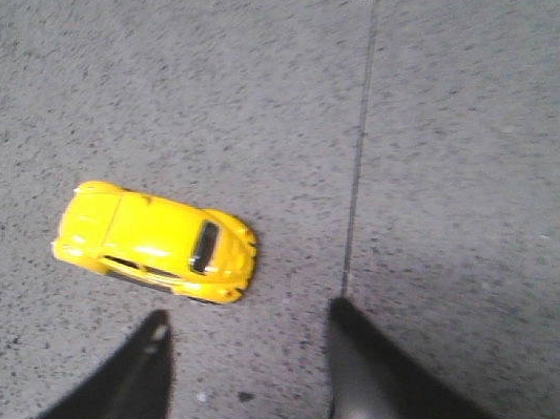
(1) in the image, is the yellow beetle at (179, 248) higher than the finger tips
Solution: yes
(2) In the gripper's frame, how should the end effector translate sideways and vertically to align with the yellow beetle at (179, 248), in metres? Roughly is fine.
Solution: left: 0.04 metres; down: 0.04 metres
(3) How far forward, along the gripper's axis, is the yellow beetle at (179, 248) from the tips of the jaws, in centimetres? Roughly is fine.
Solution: 12 centimetres
